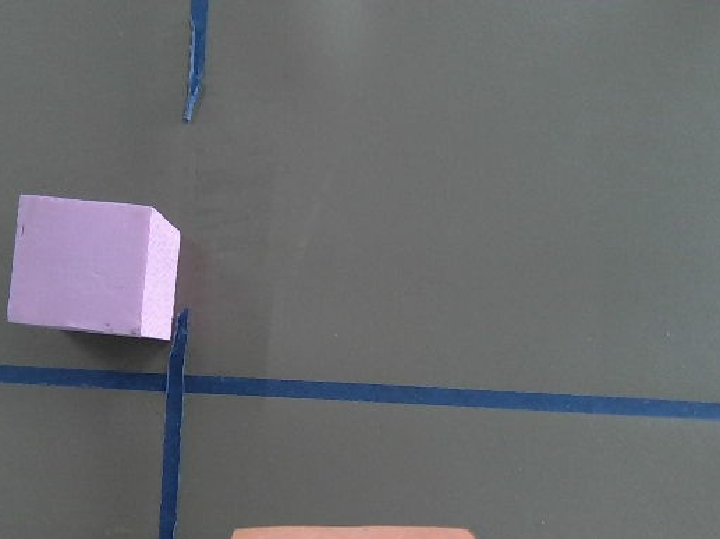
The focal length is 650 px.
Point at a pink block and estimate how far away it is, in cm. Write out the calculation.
Pixel: (96, 263)
Edge pixels: (14, 258), (175, 274)
Apparent span = sqrt((175 - 14)^2 + (274 - 258)^2) = 162 px
Physical span ≈ 7.7 cm
Distance = focal length * physical span / apparent span = 650 * 7.7 / 162 = 30.9 cm
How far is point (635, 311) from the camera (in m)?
0.354
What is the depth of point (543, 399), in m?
0.352
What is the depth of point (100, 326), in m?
0.294
